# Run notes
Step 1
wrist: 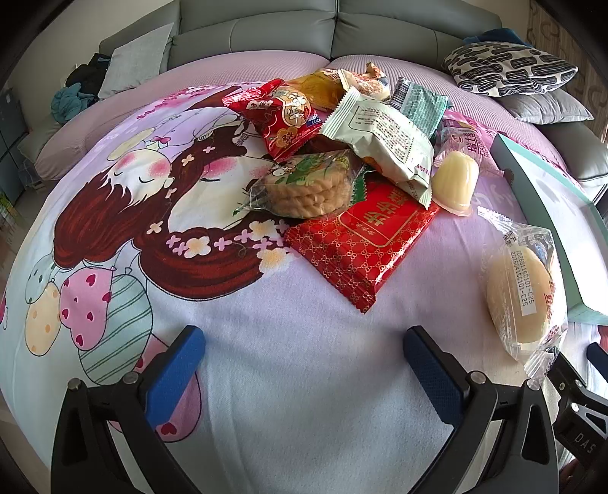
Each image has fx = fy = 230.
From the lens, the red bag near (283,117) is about 16.6cm away.
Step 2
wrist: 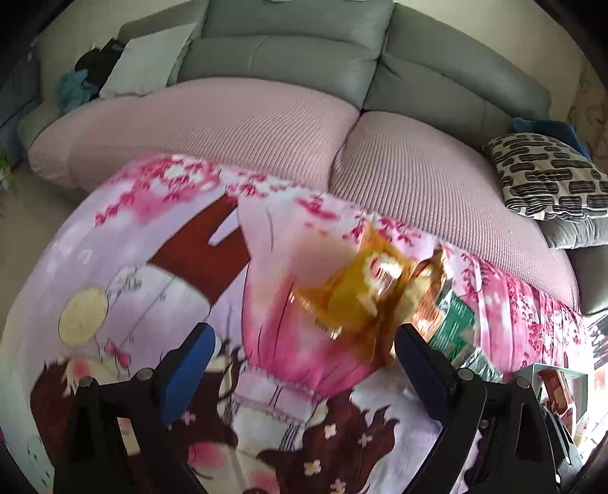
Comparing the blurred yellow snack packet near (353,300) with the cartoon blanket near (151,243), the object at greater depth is the cartoon blanket.
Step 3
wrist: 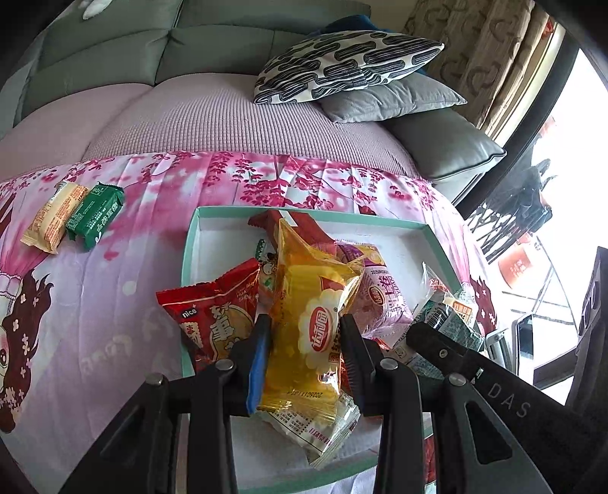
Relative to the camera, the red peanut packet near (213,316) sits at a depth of 12.5cm.
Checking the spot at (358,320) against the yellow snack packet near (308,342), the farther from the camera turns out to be the spot at (358,320).
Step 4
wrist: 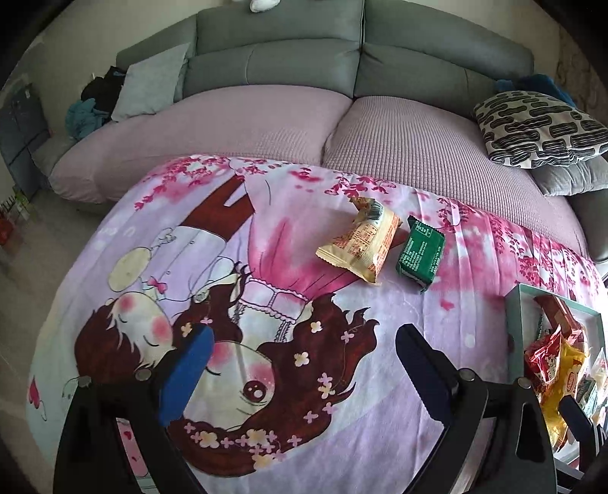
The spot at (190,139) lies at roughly 46.0cm from the camera.
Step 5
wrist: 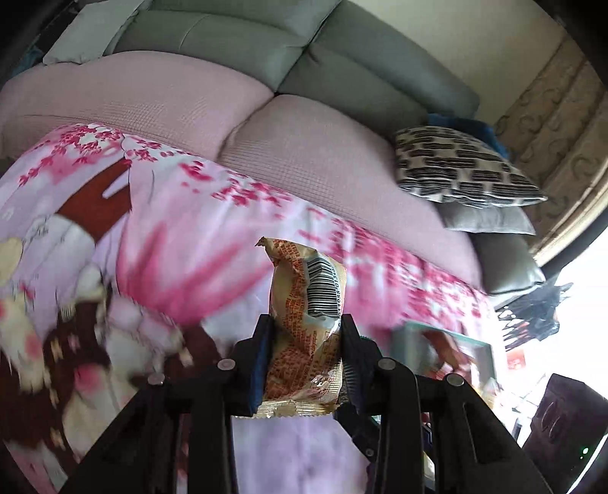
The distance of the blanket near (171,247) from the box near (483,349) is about 54.4cm.
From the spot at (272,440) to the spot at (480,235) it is 77.9cm.
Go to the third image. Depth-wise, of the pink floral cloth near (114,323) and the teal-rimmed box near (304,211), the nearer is the pink floral cloth.
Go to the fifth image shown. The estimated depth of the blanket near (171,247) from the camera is 19.2cm.
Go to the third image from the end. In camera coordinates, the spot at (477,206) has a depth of 89.0cm.
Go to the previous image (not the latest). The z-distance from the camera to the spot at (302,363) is 17.4cm.
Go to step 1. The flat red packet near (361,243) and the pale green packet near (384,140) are 6.8cm apart.
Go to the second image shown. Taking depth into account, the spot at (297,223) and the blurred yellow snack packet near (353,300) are 11.1cm apart.
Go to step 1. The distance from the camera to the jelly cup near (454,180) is 13.4cm.
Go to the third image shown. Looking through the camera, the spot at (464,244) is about 35.8cm away.
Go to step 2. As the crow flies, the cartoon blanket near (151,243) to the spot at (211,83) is 68.4cm.
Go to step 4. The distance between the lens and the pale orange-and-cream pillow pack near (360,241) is 20.8cm.
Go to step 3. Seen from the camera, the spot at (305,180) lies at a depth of 31.4cm.
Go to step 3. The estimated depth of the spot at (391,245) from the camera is 28.5cm.
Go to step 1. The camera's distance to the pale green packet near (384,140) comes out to 12.8cm.
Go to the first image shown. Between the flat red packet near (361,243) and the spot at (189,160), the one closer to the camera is the flat red packet near (361,243).
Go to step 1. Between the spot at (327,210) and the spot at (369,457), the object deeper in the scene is the spot at (327,210).
